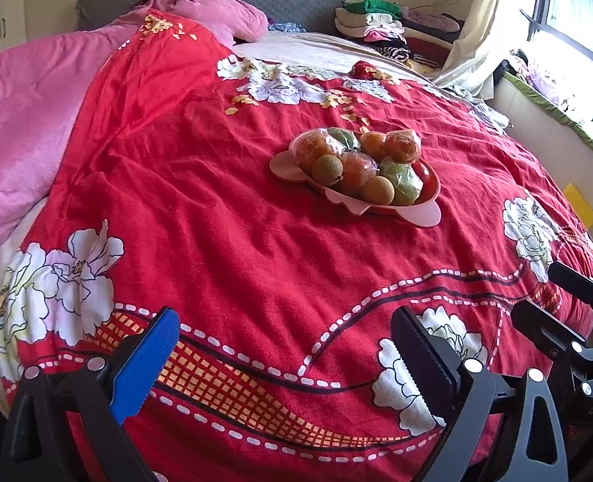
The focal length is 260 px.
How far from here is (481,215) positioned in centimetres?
22.9

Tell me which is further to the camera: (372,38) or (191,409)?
(372,38)

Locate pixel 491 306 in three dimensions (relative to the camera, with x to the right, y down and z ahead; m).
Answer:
(0.163, 0.054, 0.168)

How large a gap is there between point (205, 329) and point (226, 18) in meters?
1.000

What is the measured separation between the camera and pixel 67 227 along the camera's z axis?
16.8 centimetres

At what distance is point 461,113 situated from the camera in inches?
18.62

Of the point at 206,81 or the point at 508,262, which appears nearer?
the point at 508,262

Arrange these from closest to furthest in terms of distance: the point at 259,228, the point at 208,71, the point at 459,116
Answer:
the point at 259,228 < the point at 208,71 < the point at 459,116

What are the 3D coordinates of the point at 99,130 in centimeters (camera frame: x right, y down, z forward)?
(-23.4, -13.4, 22.8)

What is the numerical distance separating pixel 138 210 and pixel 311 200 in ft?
0.457

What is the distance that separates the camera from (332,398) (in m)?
0.122

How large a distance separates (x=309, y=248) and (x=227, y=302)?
0.071m

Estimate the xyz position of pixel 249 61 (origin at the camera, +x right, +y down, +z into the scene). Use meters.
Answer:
(-0.099, -0.394, 0.472)

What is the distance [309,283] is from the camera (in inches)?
6.75

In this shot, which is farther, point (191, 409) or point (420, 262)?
point (420, 262)

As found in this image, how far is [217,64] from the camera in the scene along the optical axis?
1.364ft

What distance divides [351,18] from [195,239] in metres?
2.010

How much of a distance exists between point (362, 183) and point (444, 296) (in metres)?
0.114

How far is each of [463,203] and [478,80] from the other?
1.816 metres

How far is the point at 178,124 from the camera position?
27.5 cm

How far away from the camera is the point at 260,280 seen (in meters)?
0.158

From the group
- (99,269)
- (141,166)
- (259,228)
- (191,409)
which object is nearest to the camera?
(191,409)

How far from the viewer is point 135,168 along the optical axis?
0.702 feet
